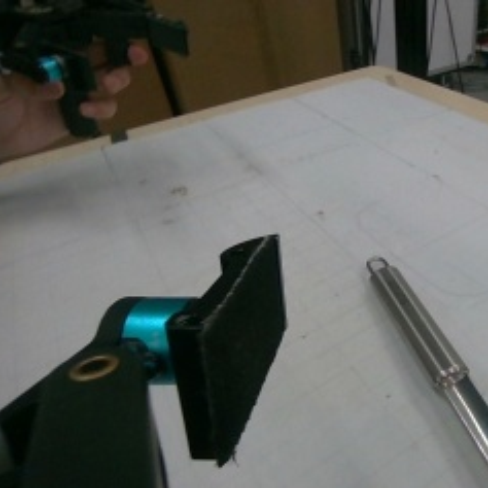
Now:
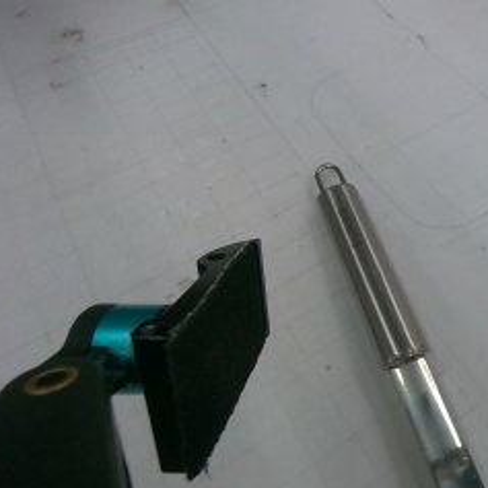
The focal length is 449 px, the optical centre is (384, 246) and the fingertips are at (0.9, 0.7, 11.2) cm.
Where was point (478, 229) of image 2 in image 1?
out of view
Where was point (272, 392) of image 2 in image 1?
[345, 414]
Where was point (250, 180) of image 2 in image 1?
[315, 272]
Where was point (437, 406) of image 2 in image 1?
[484, 409]
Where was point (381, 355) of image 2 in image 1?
[430, 376]
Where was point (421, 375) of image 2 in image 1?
[466, 389]
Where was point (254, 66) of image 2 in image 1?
[313, 201]
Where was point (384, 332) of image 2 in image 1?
[430, 358]
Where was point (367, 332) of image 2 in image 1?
[417, 363]
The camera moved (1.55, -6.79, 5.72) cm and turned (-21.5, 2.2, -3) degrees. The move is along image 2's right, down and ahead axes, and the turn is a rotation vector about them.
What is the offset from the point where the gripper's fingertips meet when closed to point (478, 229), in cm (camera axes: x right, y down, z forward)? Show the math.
Match in image 1: out of view, so can't triangulate
Depth by eye ≈ 23.6 cm
Right of the camera = (x - centre x) * depth / focal length = (478 - 384) * 23.6 / 449 = 4.9 cm
Down from the camera = (y - centre y) * depth / focal length = (229 - 246) * 23.6 / 449 = -0.9 cm
Offset = (right, down, depth) - fingertips = (4.9, -0.9, 23.6) - (0.9, 0.7, 11.2) = (4.0, -1.6, 12.4) cm
Between the fingers? no
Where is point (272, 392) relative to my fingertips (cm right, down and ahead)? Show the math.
Match in image 1: (345, 414)
Lens distortion: small
Without the rotation = (345, 414) rotated by (21.5, -2.2, 3) degrees = (326, 236)
Disparity in y = 236 - 392 = -156 px
Pixels from centre = 236 - 246 = -10 px
Depth = (focal length * move down - pixels from centre * move ahead) / disparity = (449 * (-6.79) - (-10) * 5.72) / (-156) = (-3048.71 - (-57.2)) / (-156) = -2991.51 / (-156) = 19.2 cm
Right of the camera = (x - centre x) * depth / focal length = (272 - 384) * 19.2 / 449 = -4.8 cm
Down from the camera = (y - centre y) * depth / focal length = (392 - 246) * 19.2 / 449 = 6.2 cm
Offset = (right, down, depth) - fingertips = (-4.8, 6.2, 19.2) - (0.9, 0.7, 11.2) = (-5.7, 5.5, 8.0) cm
Between the fingers? no
